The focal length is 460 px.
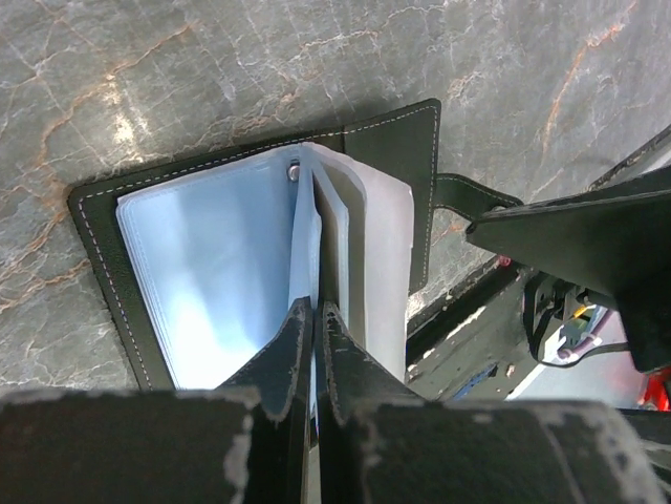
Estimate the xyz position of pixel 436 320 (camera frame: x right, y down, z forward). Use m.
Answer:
(0.066, 0.045, 0.302)

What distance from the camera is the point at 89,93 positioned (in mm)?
132

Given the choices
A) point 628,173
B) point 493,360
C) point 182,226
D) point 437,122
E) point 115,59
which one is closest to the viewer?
point 115,59

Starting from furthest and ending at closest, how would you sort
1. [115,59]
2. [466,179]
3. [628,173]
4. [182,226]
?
1. [628,173]
2. [466,179]
3. [182,226]
4. [115,59]

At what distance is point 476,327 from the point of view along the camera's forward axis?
0.324 metres

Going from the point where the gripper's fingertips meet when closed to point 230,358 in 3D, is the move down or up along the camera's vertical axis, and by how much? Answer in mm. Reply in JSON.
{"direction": "down", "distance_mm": 24}

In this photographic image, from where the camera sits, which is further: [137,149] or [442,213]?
[442,213]

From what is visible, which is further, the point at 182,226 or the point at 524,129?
the point at 524,129

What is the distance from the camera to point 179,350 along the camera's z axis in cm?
17.0

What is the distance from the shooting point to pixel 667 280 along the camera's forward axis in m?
0.183

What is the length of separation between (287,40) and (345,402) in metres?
0.142

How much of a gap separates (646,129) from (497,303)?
0.250 meters

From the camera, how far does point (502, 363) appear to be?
363mm

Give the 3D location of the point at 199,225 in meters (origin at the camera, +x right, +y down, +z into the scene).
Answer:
(-0.048, -0.009, 0.157)

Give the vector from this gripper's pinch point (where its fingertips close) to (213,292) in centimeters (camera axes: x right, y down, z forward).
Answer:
(-3.9, -0.4, 2.0)

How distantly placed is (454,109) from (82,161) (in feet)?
0.598

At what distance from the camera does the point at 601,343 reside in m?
0.471

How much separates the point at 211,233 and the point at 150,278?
1.02 inches

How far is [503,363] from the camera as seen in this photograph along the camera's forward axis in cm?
36.3

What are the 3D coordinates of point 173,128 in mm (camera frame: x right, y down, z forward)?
(-54, -41, 150)

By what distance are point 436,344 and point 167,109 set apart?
0.727ft

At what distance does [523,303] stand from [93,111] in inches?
13.02

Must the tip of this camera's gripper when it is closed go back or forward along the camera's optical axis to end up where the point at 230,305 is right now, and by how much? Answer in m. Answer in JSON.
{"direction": "forward", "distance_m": 0.025}

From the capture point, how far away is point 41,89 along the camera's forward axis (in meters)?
0.124

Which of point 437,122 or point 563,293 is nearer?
point 437,122

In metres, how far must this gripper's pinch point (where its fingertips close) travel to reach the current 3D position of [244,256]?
0.039

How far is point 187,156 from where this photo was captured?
0.513 ft
